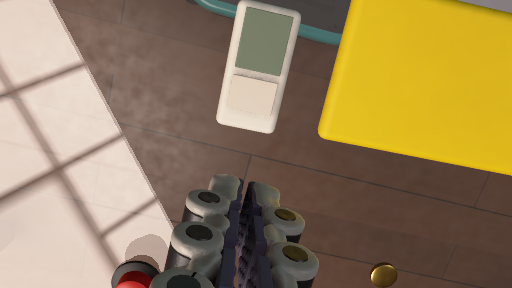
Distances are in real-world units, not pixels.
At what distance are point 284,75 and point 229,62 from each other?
49 mm

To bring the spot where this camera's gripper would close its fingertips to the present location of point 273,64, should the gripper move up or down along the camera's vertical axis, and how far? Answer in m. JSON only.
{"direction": "up", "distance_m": 0.098}

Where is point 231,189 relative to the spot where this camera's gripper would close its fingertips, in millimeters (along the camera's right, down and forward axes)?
(-3, -13, -2)

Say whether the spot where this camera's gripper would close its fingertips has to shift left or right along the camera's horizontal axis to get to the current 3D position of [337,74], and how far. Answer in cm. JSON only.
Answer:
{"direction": "right", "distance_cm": 7.7}

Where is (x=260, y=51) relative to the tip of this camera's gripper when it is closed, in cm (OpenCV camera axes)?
(1.0, -10.8, 18.0)

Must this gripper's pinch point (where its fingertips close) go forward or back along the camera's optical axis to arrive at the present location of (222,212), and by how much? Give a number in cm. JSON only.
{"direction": "back", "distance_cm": 1.8}

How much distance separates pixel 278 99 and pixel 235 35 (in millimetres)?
66

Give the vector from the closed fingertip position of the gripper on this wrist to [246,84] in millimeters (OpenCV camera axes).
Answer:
(-2, -81, 187)

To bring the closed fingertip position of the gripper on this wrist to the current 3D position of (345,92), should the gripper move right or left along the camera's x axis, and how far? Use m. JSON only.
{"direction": "right", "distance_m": 0.084}

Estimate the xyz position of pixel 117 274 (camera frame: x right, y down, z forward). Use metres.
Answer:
(-0.142, 0.134, 0.395)

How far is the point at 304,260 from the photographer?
0.109 metres

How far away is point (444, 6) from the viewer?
0.319 m

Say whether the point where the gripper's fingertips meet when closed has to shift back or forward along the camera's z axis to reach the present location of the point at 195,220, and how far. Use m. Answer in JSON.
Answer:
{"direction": "back", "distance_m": 0.020}

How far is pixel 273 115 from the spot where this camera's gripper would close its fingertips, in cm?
20.8

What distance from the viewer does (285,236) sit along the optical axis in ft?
0.415

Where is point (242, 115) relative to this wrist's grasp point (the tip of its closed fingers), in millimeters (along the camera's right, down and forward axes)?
(-6, -55, 198)

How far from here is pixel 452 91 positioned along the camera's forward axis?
0.339 meters

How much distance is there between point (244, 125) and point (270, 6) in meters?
0.104

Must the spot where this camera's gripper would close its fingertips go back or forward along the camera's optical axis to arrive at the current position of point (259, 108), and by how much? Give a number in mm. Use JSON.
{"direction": "forward", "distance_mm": 194}

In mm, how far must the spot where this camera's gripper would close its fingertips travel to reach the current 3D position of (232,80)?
205
